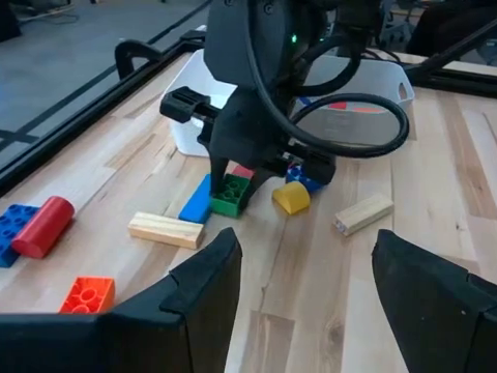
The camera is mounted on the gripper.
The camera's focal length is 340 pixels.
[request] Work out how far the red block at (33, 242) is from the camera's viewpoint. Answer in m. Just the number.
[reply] 0.315
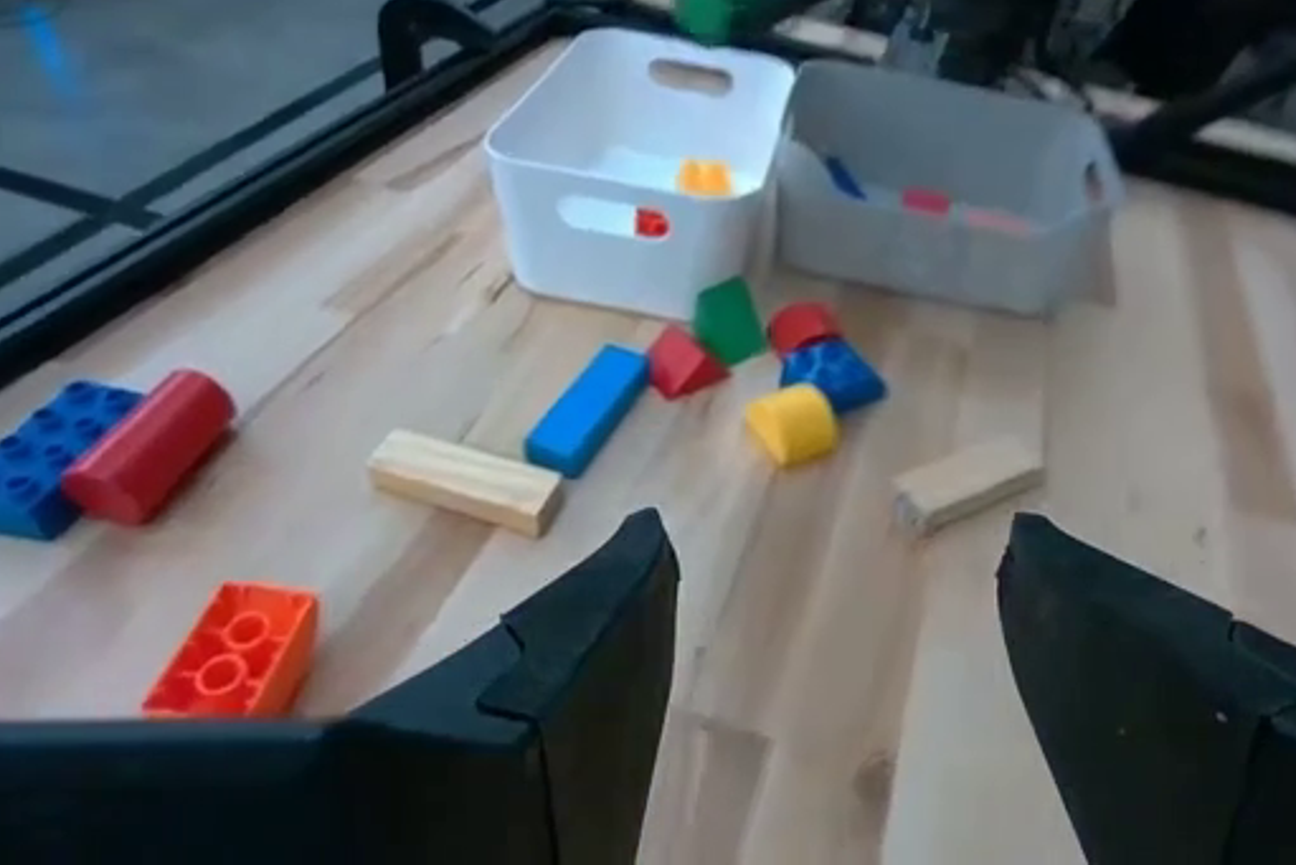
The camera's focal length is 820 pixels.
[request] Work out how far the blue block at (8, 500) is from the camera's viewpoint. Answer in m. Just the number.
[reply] 0.293
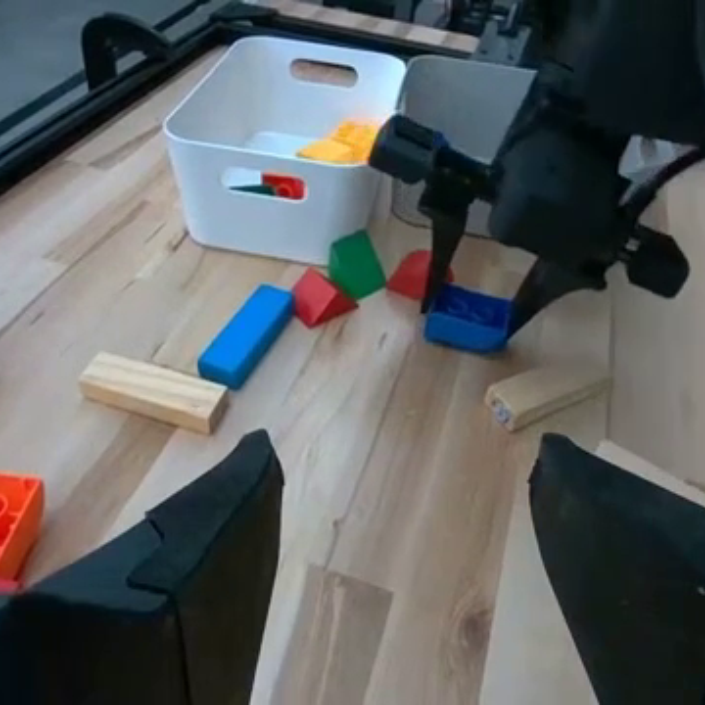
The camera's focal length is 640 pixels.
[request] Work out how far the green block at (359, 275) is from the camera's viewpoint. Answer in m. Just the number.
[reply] 0.419
